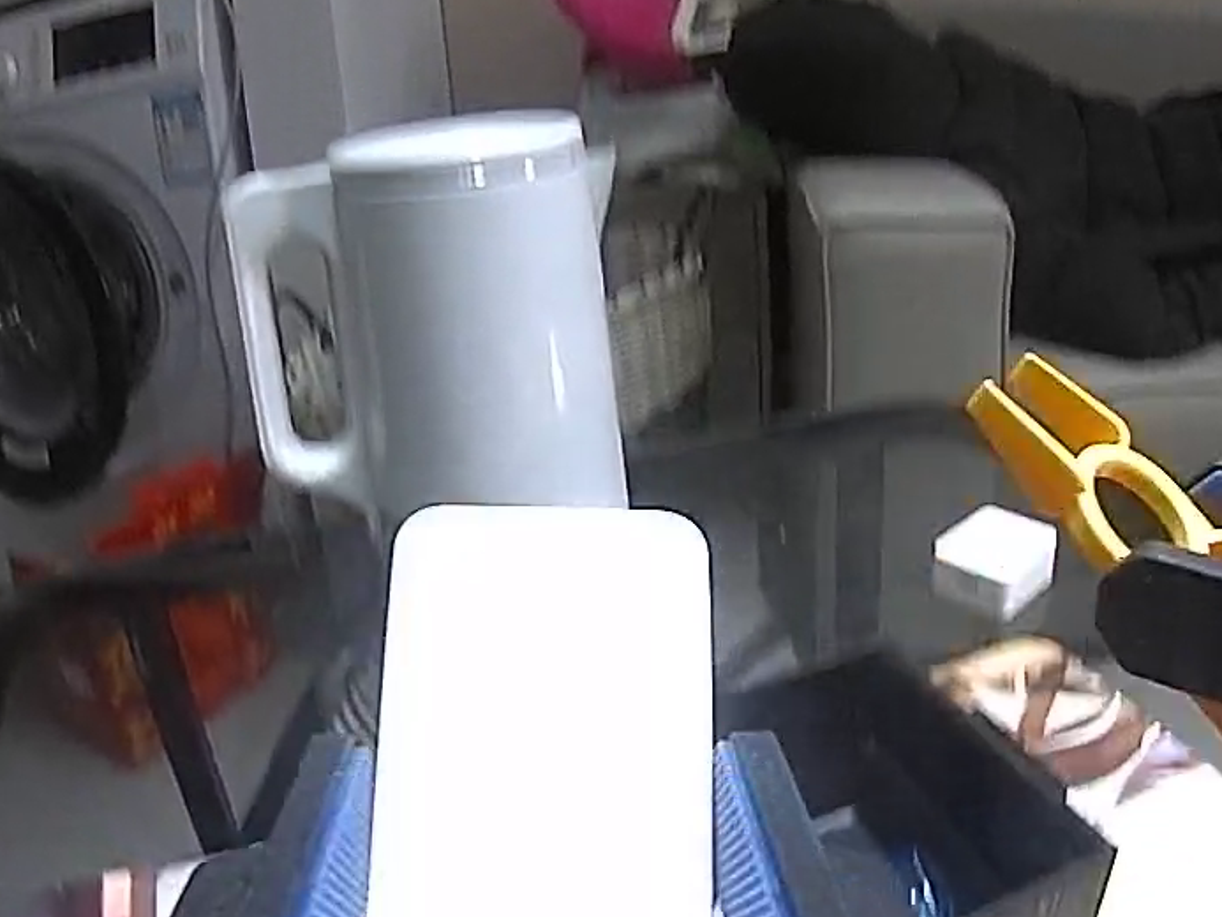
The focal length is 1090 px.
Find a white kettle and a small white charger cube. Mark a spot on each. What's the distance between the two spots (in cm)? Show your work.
White kettle: pixel (459, 237), depth ≈ 49.5 cm
Small white charger cube: pixel (997, 556), depth ≈ 48.9 cm
Difference across the image ≈ 29.7 cm
Depth difference = 49.5 − 48.9 = 0.6 cm
Straight-line distance = √(difference across the image² + depth difference²) = √(29.7² + 0.6²) = 29.7 cm
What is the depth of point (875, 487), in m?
0.623
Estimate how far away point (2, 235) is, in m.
1.284
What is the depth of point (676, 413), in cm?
118.8
